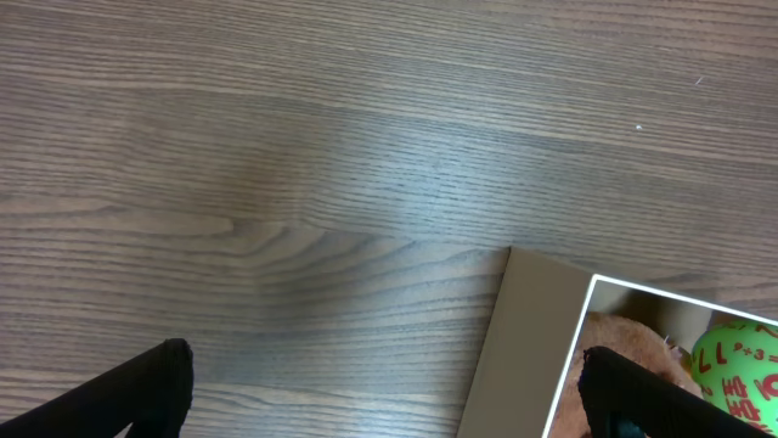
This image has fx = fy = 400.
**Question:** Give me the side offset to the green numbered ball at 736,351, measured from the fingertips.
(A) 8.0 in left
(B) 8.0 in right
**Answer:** B

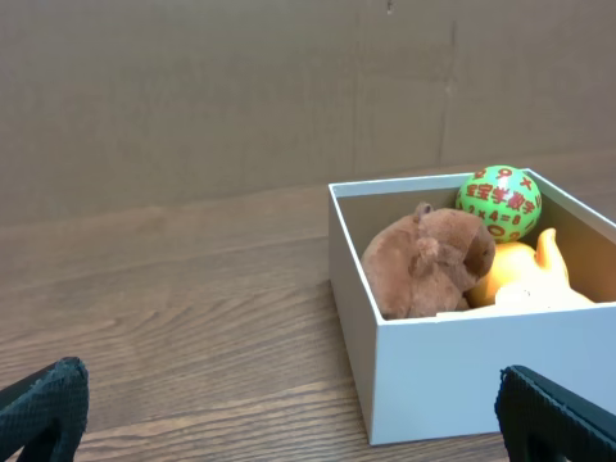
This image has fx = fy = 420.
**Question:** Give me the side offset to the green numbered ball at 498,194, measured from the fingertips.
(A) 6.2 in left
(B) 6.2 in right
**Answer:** B

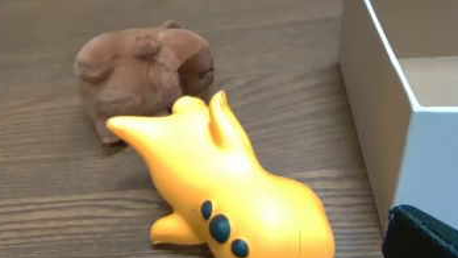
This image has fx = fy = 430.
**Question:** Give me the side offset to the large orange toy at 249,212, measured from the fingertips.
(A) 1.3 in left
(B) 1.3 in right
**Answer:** B

